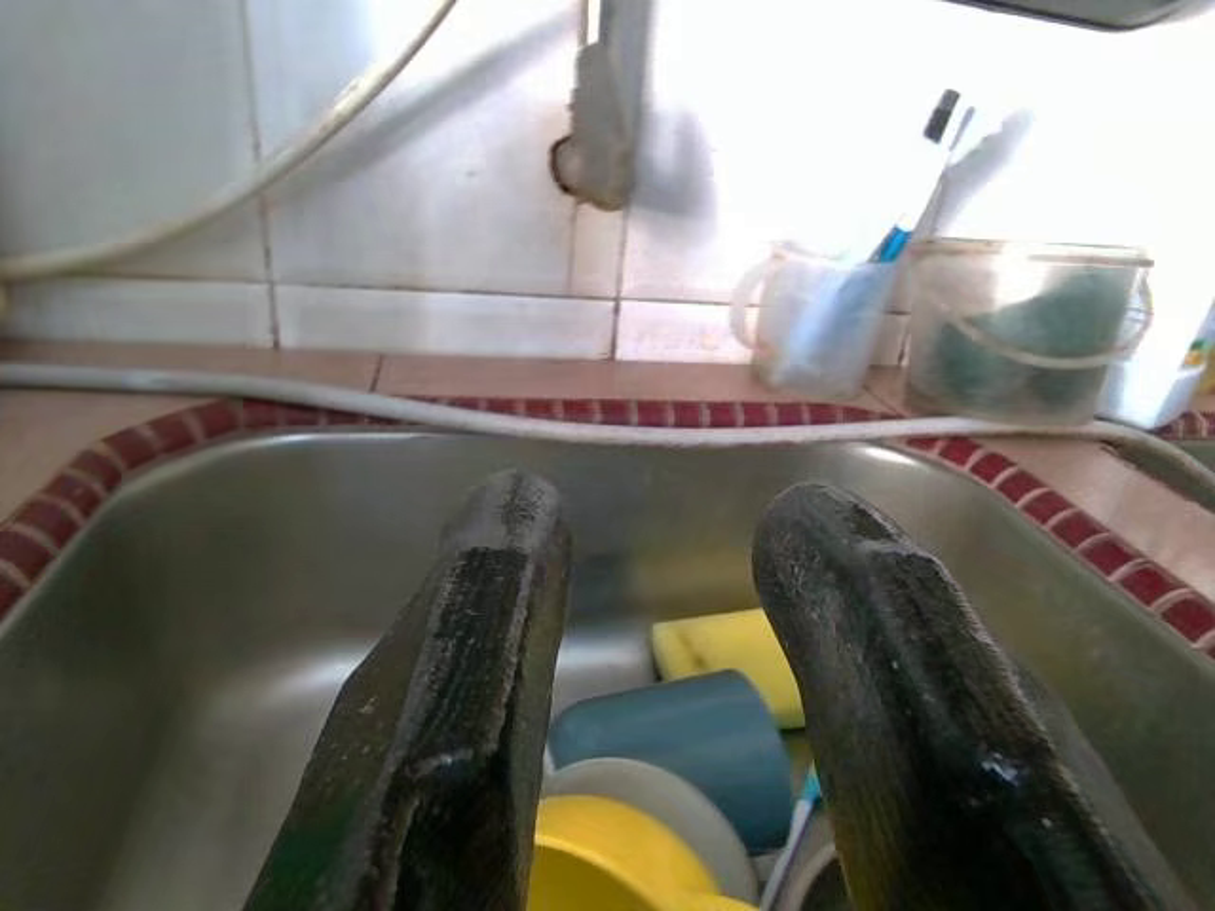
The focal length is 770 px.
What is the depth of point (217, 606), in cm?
33.8
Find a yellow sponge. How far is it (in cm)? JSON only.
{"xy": [693, 646], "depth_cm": 41.2}
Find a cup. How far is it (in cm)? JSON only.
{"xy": [707, 729], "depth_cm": 30.7}
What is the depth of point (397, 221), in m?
0.40
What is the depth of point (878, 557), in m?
0.08
